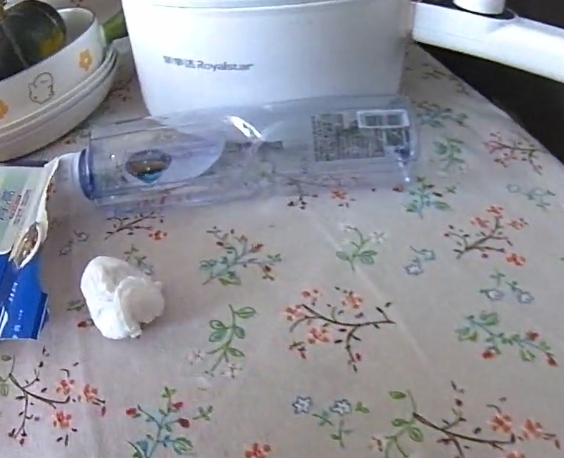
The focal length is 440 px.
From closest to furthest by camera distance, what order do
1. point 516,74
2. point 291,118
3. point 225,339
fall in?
point 225,339, point 291,118, point 516,74

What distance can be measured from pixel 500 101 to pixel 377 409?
19.42 inches

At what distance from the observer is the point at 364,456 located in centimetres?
21.2

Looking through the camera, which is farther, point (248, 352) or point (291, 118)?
point (291, 118)

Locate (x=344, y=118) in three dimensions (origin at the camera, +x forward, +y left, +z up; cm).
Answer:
(31.5, -3.7, 7.1)

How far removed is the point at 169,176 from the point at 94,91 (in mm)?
155

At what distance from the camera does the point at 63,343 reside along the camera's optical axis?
275 mm

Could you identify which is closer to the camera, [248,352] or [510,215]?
[248,352]

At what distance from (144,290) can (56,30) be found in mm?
281

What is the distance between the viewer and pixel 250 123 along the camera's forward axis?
32.2 centimetres

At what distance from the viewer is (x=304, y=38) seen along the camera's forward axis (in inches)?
12.71

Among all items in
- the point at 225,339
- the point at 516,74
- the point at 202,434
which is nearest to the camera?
the point at 202,434

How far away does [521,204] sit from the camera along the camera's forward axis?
335 millimetres

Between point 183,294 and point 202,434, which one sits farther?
point 183,294

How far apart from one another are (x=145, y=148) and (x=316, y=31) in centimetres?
13.3

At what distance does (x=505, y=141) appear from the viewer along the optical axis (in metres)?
0.39

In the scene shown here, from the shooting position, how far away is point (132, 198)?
0.33m

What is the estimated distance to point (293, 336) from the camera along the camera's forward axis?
0.27m

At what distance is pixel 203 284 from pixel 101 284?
0.207 ft

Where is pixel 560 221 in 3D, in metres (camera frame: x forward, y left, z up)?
(0.319, -0.192, 0.012)

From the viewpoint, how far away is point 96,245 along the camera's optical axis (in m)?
0.33

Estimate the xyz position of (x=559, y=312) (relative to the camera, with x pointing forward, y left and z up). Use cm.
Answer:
(26.3, -16.1, -4.5)

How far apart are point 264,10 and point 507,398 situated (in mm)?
270
